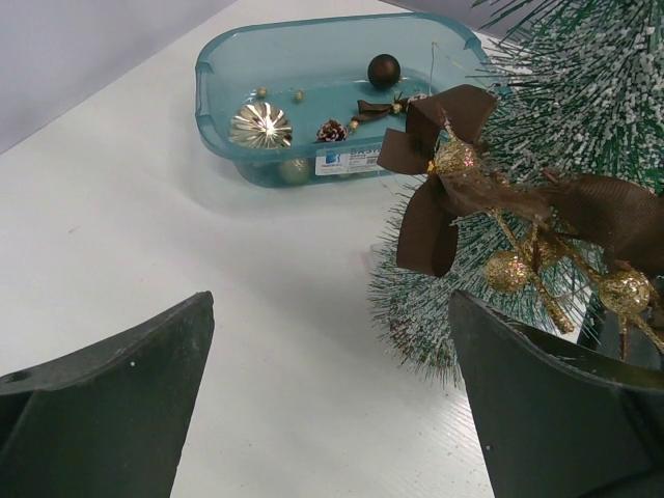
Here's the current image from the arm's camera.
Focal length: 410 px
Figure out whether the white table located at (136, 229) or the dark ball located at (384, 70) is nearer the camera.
The white table.
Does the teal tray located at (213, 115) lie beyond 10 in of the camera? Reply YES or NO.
YES.
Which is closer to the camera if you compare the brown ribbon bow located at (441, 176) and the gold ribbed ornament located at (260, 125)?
The brown ribbon bow.
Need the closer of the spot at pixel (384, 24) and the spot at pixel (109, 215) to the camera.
The spot at pixel (109, 215).
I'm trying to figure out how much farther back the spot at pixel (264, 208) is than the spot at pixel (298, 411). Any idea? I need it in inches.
Roughly 4.9 in.
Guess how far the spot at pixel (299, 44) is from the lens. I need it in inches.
Roughly 22.1 in.
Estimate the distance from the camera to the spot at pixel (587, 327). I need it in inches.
Roughly 15.9 in.
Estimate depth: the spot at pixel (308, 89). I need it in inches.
Roughly 23.6 in.
